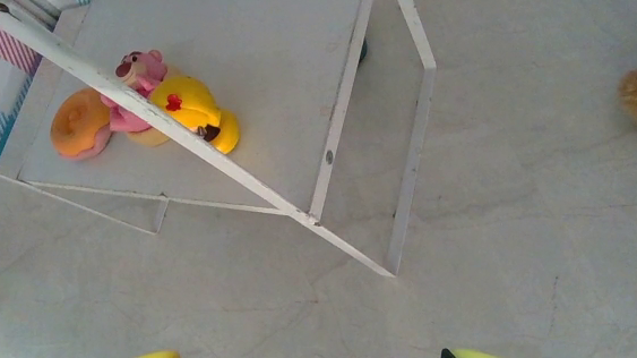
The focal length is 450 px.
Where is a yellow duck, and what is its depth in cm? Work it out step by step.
Position in the image: (181, 96)
Edge pixels: (162, 81), (239, 138)
Size in pixels = sqrt((239 - 162)^2 + (138 - 81)^2) = 96 px
Actual size ≈ 5.4 cm
Distance = focal length * actual size / size in pixels = 450 * 5.4 / 96 = 25.3 cm
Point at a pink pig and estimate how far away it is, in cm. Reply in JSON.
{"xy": [141, 70], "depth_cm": 28.9}
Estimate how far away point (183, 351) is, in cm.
44.1
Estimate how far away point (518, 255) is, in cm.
33.4
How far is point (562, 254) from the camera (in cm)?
32.1
